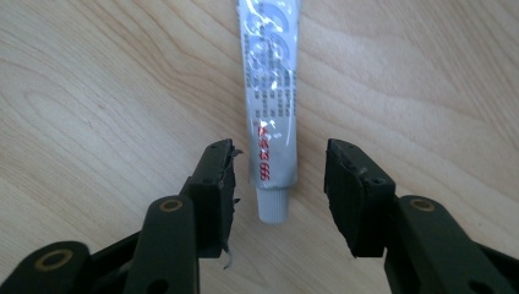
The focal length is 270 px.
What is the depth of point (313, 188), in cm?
13.2
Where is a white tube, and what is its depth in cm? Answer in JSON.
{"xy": [271, 123], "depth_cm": 10.5}
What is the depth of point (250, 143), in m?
0.109
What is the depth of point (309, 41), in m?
0.114
